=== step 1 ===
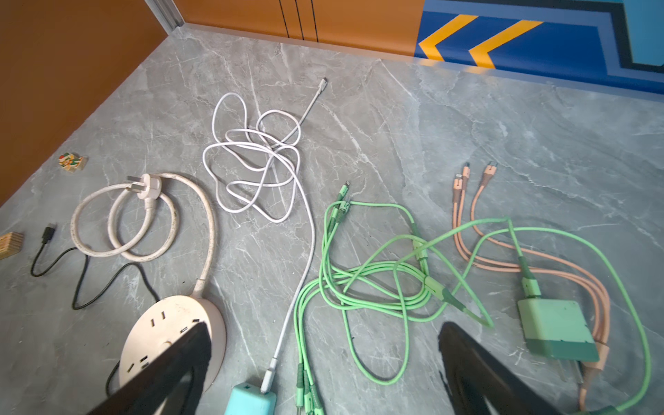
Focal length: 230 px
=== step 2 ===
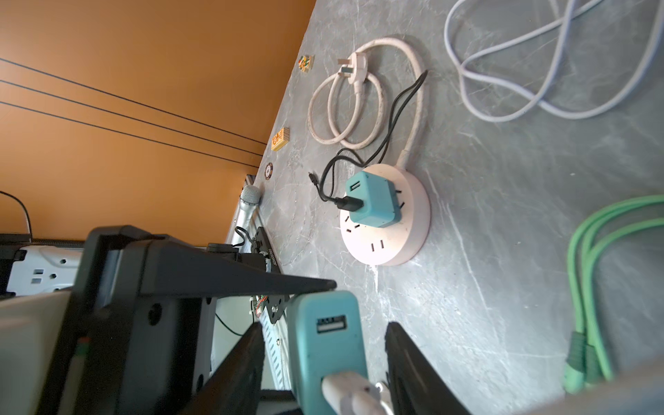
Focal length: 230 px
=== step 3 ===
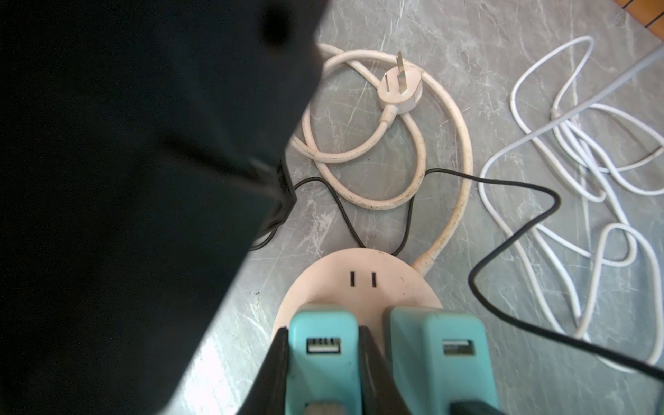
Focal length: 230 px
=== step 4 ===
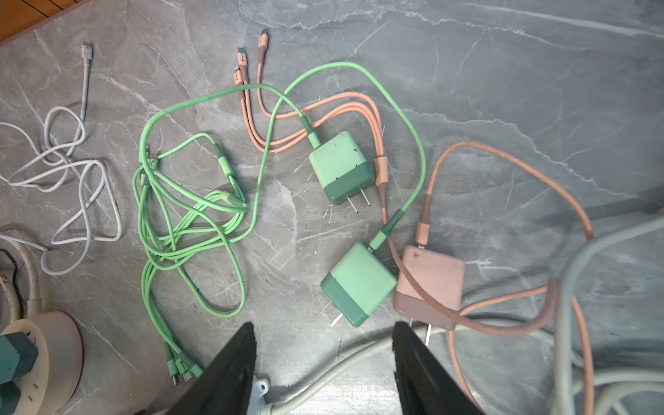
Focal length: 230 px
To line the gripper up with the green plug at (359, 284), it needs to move 28 mm to the right.
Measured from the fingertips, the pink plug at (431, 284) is 100 mm away.
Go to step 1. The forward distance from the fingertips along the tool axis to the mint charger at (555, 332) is 71 mm.
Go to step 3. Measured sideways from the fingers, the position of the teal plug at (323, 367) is 1 mm to the right.
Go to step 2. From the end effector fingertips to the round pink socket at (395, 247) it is 141 mm.
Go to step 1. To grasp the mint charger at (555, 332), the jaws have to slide right.
